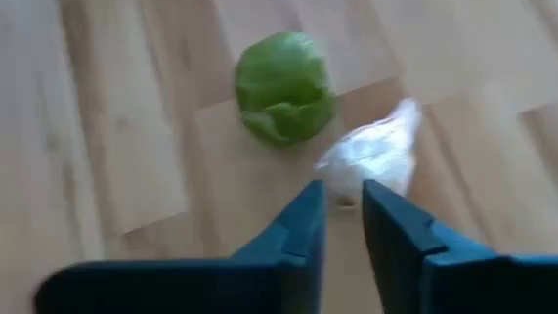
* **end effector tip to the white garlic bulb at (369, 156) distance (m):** 0.029
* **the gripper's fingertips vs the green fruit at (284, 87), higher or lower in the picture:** lower
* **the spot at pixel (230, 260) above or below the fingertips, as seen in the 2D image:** below
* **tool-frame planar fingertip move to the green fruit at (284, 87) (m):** 0.024 left, 0.030 up
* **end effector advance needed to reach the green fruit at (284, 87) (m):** 0.033
